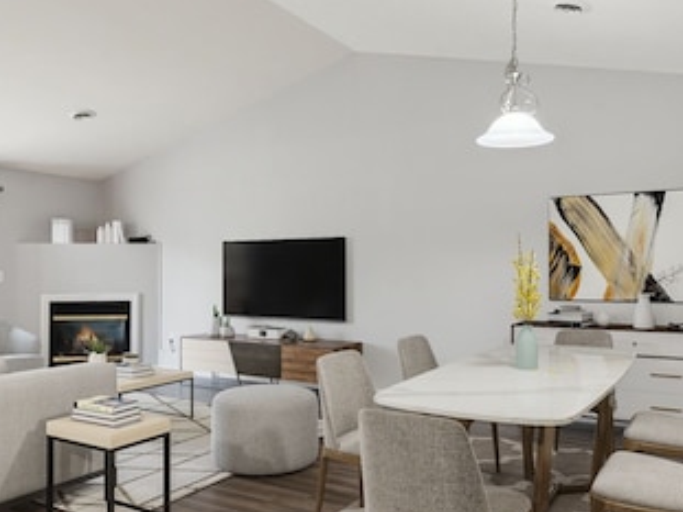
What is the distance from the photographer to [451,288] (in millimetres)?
5868

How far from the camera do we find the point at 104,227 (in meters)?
7.82

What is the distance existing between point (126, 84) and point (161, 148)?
186cm

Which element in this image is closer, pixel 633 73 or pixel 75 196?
pixel 633 73

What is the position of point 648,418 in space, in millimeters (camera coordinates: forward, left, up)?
(3343, -1527, -810)

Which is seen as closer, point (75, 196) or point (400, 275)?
point (400, 275)

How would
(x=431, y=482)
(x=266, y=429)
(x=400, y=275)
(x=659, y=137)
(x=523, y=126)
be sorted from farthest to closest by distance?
(x=400, y=275), (x=659, y=137), (x=266, y=429), (x=523, y=126), (x=431, y=482)

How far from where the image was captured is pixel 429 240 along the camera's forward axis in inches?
236

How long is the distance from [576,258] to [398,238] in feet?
5.17

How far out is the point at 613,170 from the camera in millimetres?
5212

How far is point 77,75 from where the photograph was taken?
5461 millimetres

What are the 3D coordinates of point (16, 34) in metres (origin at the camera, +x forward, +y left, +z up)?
(4.64, 2.21, 1.50)

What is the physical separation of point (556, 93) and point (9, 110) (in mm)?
4587

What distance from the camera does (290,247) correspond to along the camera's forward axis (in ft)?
22.0

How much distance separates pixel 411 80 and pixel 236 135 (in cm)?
206

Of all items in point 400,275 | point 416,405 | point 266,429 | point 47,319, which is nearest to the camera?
point 416,405

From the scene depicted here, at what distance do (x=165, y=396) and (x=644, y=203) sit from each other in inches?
175

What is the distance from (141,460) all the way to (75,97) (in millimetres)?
3270

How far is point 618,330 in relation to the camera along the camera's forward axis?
4.80 metres

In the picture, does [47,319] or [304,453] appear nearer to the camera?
[304,453]

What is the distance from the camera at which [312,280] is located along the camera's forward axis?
21.5 ft

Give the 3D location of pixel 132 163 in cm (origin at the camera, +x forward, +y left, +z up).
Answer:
(797, 245, 107)

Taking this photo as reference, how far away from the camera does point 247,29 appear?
530 centimetres
